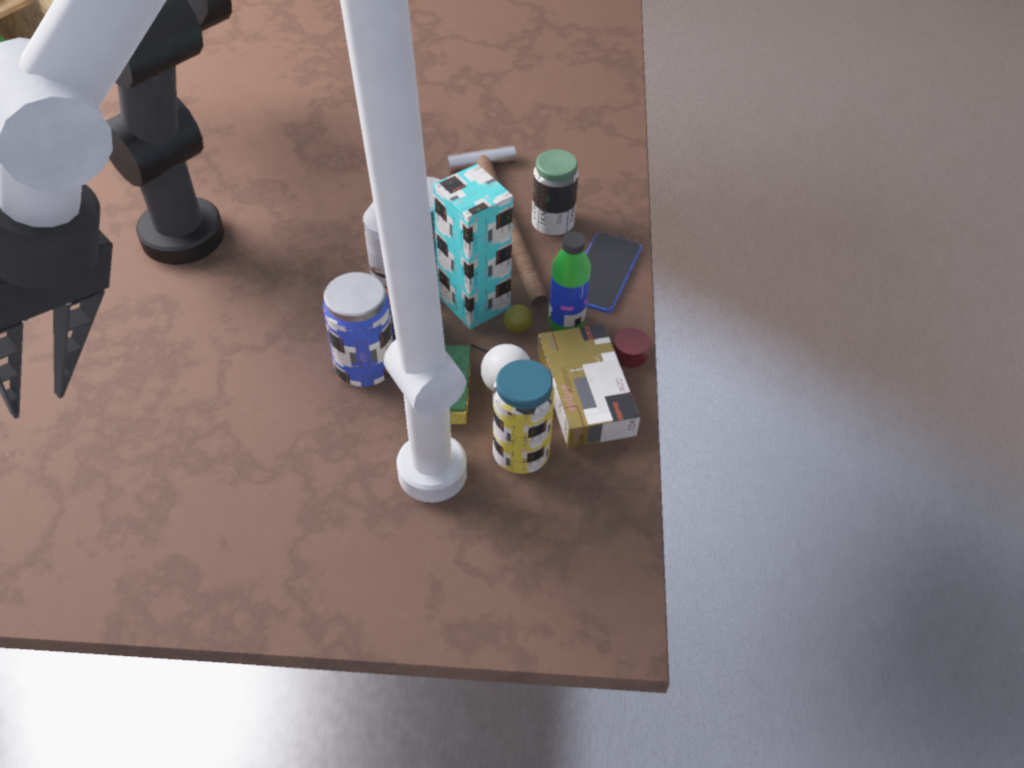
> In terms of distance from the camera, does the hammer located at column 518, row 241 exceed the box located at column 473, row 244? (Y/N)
Y
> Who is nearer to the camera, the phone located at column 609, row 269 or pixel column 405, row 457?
pixel column 405, row 457
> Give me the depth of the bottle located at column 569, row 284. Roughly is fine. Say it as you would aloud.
one hundred twenty-nine centimetres
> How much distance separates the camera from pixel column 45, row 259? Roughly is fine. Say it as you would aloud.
sixty-four centimetres
